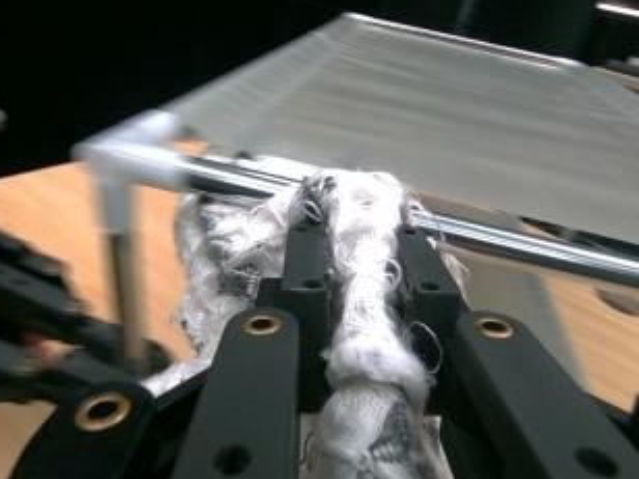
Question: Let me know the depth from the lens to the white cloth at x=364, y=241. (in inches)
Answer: The white cloth at x=364, y=241 sits about 3.7 in away.

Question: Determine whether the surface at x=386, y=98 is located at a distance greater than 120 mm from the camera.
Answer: Yes

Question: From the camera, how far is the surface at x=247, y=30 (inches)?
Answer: Roughly 57.7 in from the viewpoint.

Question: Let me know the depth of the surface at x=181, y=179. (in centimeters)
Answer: It's about 11.5 cm away.

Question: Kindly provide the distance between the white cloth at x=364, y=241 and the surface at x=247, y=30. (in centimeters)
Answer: Straight line: 155.4 cm.

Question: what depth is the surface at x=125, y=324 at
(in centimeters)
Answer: Roughly 16.5 cm.

